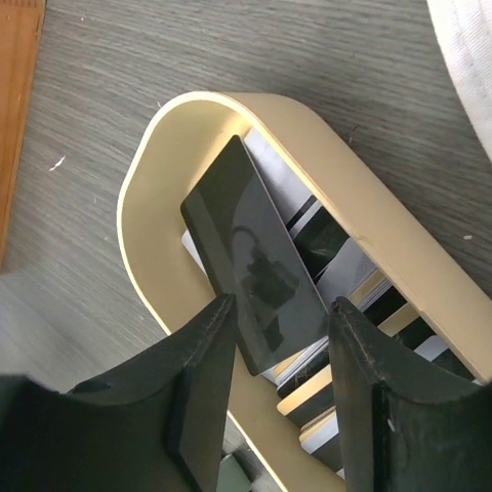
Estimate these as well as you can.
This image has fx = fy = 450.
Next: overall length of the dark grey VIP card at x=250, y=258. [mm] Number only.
80
